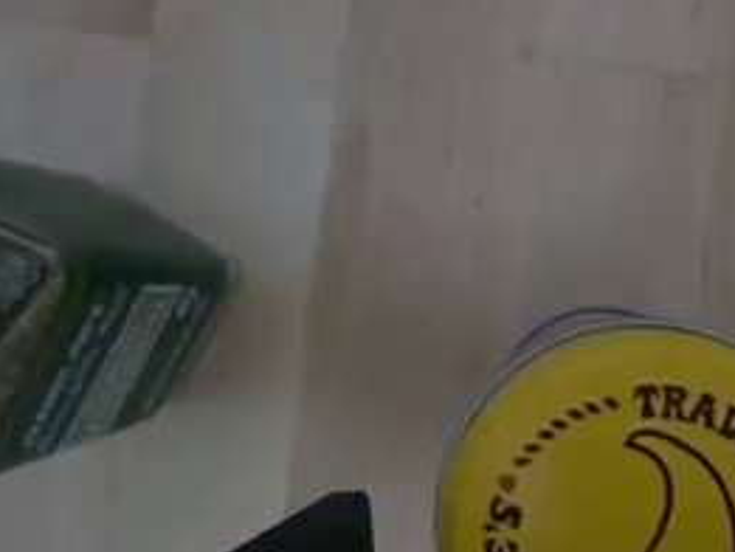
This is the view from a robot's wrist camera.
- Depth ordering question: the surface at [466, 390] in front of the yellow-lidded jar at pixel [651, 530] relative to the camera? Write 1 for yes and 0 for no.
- 0
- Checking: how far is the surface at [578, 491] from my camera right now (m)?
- That's 0.097 m.
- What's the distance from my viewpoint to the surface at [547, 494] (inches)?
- Maybe 3.9 in.
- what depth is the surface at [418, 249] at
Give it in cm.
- Maybe 21.1 cm.
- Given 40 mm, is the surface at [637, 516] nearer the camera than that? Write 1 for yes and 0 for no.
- 0
